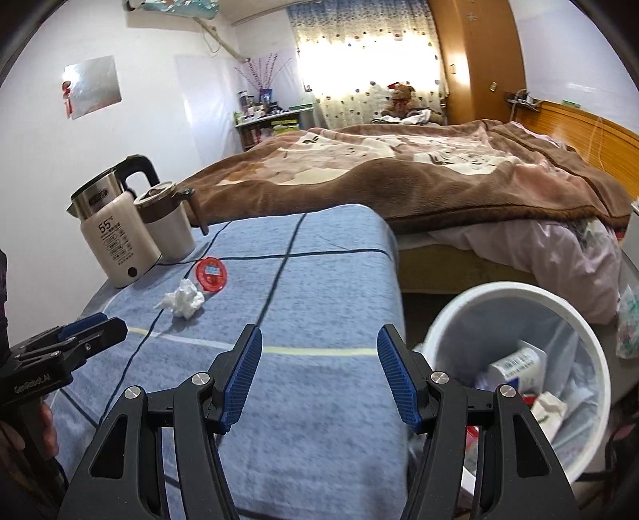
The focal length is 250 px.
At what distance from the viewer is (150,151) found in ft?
4.029

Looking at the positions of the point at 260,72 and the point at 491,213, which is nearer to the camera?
the point at 491,213

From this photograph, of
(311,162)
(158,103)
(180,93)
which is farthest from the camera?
(180,93)

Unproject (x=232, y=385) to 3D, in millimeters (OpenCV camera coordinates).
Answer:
(-30, 40, 75)

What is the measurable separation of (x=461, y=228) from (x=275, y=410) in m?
0.500

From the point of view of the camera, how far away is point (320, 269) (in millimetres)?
311

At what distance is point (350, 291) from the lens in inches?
10.73

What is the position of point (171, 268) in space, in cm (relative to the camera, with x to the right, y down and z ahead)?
(-26.3, -0.2, 38.7)

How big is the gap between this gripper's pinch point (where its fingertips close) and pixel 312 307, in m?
0.133

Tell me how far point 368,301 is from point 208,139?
2.193m

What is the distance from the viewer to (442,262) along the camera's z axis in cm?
53.8

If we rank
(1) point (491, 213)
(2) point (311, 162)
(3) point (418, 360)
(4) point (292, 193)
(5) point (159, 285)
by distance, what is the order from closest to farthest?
(3) point (418, 360) < (5) point (159, 285) < (1) point (491, 213) < (4) point (292, 193) < (2) point (311, 162)

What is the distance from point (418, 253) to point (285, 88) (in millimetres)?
2618

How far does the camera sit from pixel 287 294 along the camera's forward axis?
284mm

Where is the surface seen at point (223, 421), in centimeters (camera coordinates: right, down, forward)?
(-2.9, 4.7, 6.2)

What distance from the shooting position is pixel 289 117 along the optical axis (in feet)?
6.950

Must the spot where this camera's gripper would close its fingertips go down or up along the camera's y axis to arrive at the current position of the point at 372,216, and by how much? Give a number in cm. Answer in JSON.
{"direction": "up", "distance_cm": 12.6}

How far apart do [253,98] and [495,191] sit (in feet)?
8.939

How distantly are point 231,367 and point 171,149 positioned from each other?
6.285 ft

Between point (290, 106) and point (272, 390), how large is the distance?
284.7cm

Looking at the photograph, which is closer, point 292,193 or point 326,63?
point 292,193

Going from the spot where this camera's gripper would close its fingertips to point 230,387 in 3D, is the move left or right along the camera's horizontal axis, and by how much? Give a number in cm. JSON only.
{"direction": "left", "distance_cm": 3.1}

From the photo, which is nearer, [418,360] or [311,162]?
[418,360]

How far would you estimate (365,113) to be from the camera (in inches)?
86.15

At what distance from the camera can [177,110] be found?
4.495 ft

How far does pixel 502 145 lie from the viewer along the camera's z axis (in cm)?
99.8

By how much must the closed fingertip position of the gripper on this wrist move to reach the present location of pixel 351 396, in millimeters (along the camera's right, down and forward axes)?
(25, 65, 48)
